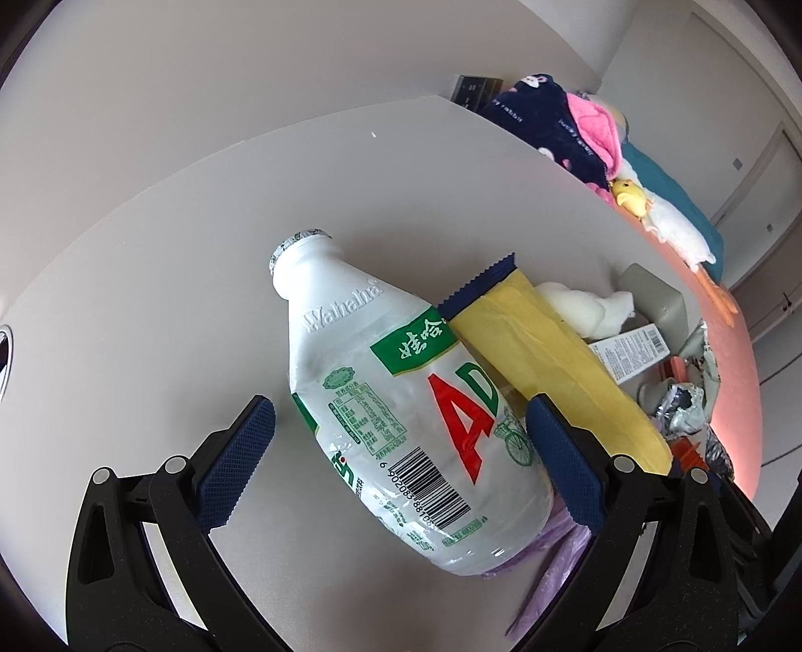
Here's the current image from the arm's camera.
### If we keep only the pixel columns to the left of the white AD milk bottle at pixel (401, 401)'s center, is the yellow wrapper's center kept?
No.

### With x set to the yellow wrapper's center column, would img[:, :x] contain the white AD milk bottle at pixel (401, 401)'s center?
Yes.

